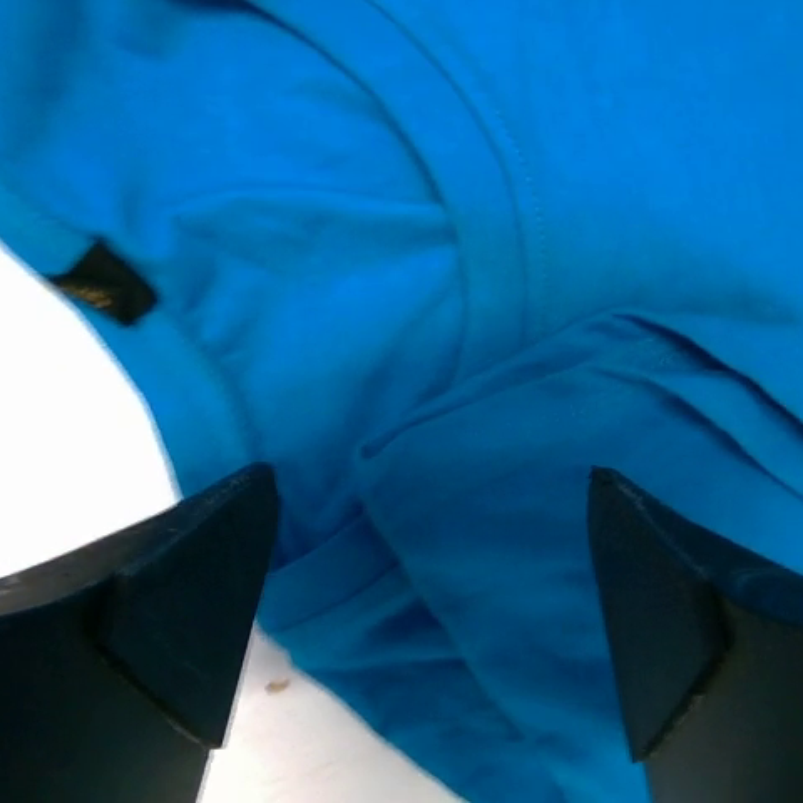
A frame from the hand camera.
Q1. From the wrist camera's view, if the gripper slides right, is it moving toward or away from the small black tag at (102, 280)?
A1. away from

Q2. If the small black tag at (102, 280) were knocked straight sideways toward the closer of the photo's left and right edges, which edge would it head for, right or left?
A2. left

